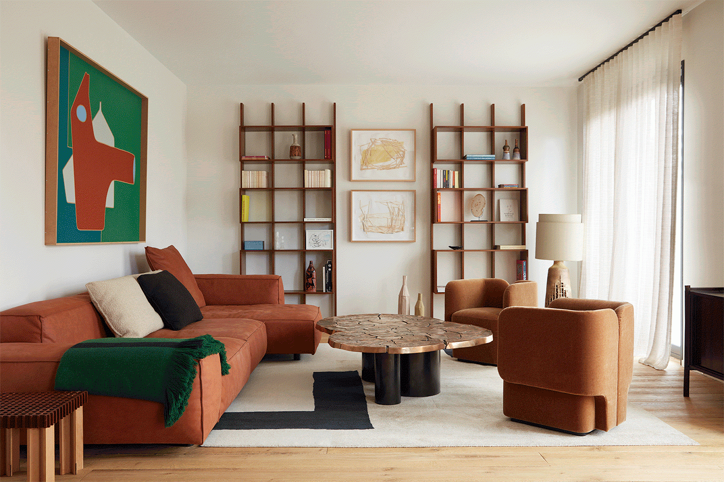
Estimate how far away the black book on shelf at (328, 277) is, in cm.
542.2
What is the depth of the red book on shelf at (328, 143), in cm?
540.6
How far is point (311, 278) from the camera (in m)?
5.38
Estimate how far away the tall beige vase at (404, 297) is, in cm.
452.7
